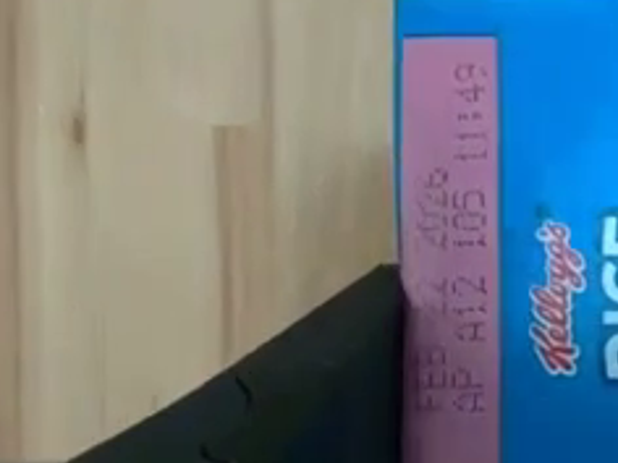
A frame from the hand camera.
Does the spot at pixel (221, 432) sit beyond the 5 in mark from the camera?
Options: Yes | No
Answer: No
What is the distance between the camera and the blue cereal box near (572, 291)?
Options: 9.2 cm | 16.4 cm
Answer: 9.2 cm
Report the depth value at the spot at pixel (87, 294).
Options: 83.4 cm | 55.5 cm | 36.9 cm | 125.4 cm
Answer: 36.9 cm
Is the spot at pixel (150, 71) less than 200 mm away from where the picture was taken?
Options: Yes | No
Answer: No
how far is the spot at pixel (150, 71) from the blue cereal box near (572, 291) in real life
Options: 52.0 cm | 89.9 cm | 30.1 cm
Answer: 30.1 cm
